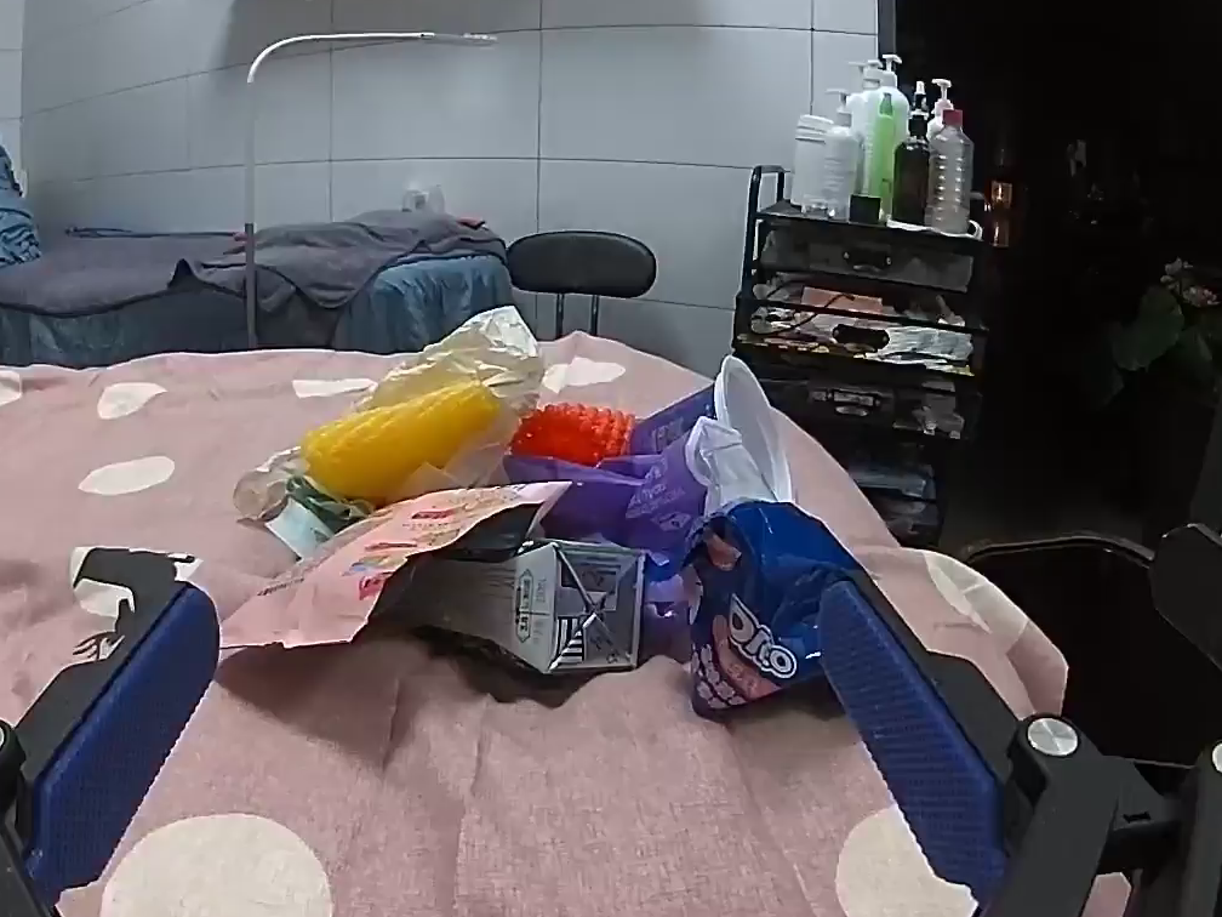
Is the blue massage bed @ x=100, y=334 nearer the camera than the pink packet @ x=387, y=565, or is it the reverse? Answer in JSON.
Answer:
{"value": "pink packet"}
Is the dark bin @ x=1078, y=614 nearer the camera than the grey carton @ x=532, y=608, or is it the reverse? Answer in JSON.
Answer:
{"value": "grey carton"}
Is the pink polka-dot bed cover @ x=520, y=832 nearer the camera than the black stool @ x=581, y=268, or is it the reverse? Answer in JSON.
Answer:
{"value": "pink polka-dot bed cover"}
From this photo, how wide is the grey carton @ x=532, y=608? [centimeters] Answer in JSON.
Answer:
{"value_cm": 4.2}
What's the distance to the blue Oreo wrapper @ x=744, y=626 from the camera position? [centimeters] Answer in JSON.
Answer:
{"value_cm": 19.2}
